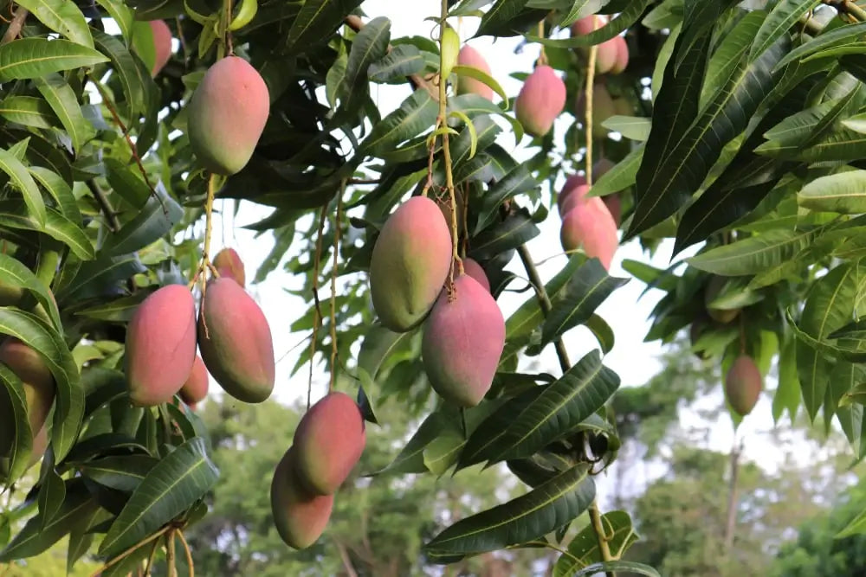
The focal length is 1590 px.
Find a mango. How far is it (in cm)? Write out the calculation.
Location: (410, 264)
Edge pixels: (394, 330), (423, 196)
Apparent size = sqrt((423 - 394)^2 + (330 - 196)^2) = 137 px
Physical size: about 12.5 cm
Depth = focal length * physical size / apparent size = 1590 * 12.5 / 137 = 145.1 cm
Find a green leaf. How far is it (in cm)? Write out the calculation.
Location: (701, 143)
Edge pixels: (627, 236), (783, 42)
Apparent size = sqrt((783 - 627)^2 + (236 - 42)^2) = 249 px
Physical size: about 21.7 cm
Depth = focal length * physical size / apparent size = 1590 * 21.7 / 249 = 138.6 cm
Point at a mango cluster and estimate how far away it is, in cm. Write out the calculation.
Location: (437, 302)
Edge pixels: (396, 210), (481, 399)
Apparent size = sqrt((481 - 396)^2 + (399 - 210)^2) = 207 px
Physical size: about 19.0 cm
Depth = focal length * physical size / apparent size = 1590 * 19.0 / 207 = 145.9 cm
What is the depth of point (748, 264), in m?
1.80
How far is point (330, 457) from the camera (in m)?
1.69
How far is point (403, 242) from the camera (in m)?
1.45
